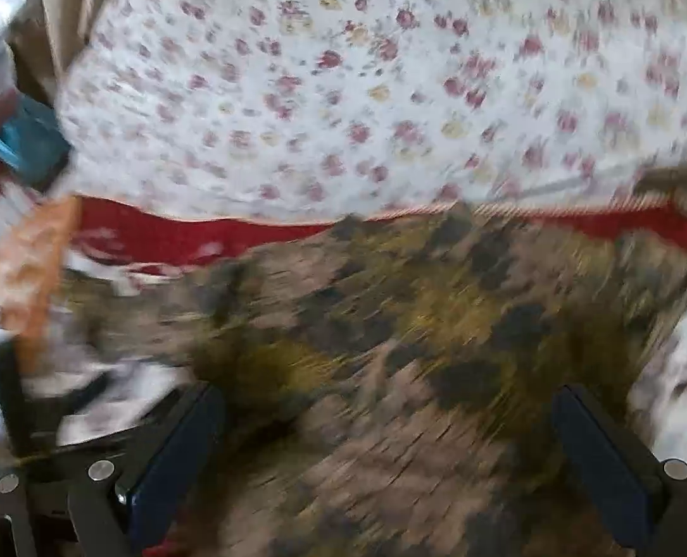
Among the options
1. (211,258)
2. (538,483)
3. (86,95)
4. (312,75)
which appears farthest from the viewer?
(86,95)

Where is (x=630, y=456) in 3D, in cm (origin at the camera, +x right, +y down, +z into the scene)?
(6.2, 4.0, 6.2)

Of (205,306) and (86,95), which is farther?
(86,95)

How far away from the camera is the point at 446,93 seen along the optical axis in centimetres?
41.7

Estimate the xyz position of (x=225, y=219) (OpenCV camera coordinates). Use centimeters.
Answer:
(-19.3, -9.4, 60.9)

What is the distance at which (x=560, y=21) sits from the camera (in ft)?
1.118

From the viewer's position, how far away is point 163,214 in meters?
0.661

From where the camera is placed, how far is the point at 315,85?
470 mm

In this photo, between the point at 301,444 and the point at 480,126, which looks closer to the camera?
the point at 301,444

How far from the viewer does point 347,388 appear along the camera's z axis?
328 mm

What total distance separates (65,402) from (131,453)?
246mm

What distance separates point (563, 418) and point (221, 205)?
1.965ft

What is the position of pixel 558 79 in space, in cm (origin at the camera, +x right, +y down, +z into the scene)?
(24.6, -23.5, 36.2)

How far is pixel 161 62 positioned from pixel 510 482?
75.4cm

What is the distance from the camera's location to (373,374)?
330 millimetres

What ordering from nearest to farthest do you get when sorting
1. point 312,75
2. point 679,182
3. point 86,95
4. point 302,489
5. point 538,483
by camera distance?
point 538,483 → point 302,489 → point 679,182 → point 312,75 → point 86,95

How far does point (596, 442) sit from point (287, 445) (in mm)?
277

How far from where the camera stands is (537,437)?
24.4 cm

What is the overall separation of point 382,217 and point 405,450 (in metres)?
0.324

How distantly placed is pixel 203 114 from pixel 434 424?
565mm

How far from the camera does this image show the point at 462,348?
1.051 ft

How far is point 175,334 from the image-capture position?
1.434 ft

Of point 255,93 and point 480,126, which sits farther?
point 255,93
